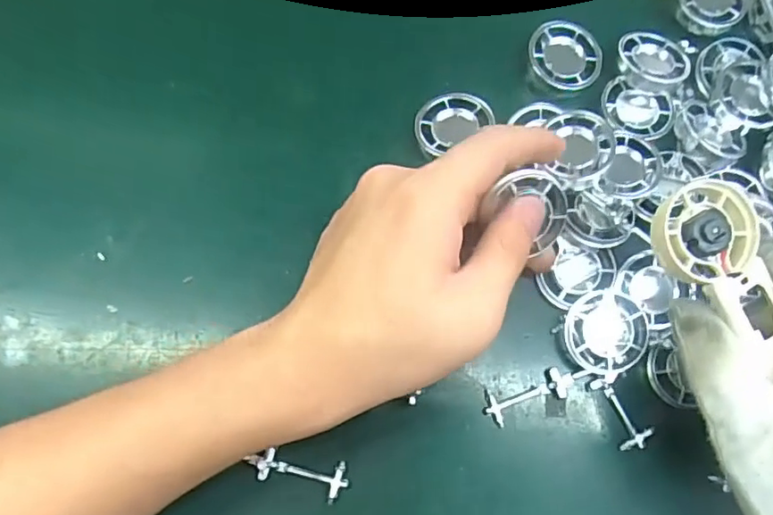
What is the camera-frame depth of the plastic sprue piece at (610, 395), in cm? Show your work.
Opposite edges: (603, 374), (641, 449)
True size parallel to the image plane ~ 4.0 cm
Size in pixels = sqrt((641 - 603)**2 + (449 - 374)**2) = 84 px
Focal length ~ 580 px
Distance from the camera = focal length * true size / size in pixels = 580 * 4.0 / 84 = 27.6 cm
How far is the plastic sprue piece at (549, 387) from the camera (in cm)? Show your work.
Opposite edges: (483, 411), (588, 375)
True size parallel to the image plane ~ 5.2 cm
Size in pixels = sqrt((588 - 483)**2 + (411 - 375)**2) = 111 px
Distance from the camera = focal length * true size / size in pixels = 580 * 5.2 / 111 = 27.2 cm
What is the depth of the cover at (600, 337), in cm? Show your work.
Opposite edges: (562, 331), (649, 331)
True size parallel to the image plane ~ 4.1 cm
Size in pixels = 649 - 562 = 87 px
Distance from the camera = focal length * true size / size in pixels = 580 * 4.1 / 87 = 27.3 cm
